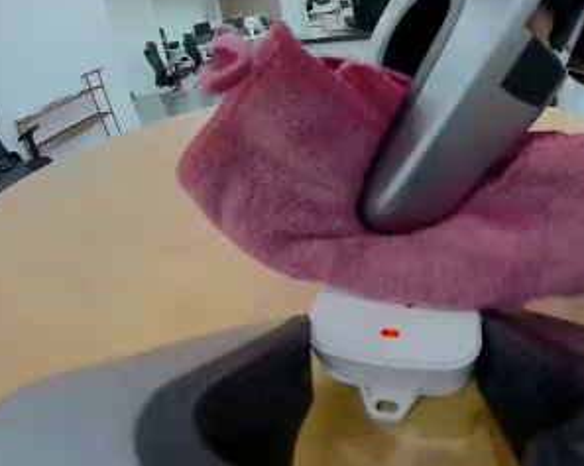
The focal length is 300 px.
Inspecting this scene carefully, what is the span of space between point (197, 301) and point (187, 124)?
0.341 meters

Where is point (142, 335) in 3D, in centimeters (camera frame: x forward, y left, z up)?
(16.4, 8.1, -5.5)

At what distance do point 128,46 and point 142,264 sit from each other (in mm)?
6292

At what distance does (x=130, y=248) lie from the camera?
0.227m

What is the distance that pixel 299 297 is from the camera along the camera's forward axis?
155mm

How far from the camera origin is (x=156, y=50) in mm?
4985

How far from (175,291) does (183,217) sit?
3.02 inches

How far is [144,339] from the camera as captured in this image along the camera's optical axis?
16.2 cm

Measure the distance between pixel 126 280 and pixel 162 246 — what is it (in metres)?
0.033

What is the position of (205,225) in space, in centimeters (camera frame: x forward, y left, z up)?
(22.6, 6.3, 0.5)

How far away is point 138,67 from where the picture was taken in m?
5.040

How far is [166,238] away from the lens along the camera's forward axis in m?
0.225

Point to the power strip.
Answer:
(392, 347)

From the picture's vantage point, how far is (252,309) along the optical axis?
0.157 meters

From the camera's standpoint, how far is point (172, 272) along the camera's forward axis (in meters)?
0.197
